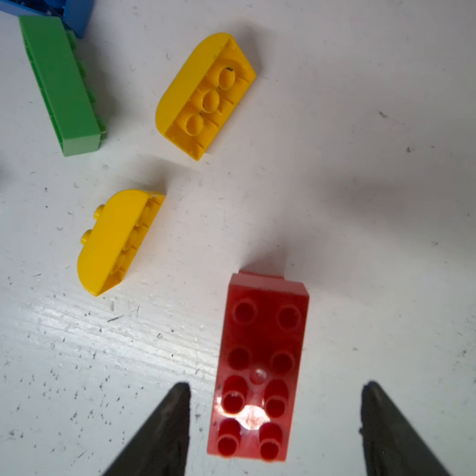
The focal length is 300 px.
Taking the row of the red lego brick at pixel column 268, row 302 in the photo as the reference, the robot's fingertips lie below it.
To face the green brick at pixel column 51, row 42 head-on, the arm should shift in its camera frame up.
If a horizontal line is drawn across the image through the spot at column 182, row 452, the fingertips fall above it.
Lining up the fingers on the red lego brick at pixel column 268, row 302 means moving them 0.004m left and 0.011m up.
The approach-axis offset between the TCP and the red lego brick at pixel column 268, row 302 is 0.030m.
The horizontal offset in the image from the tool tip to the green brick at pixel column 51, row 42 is 0.125m left.
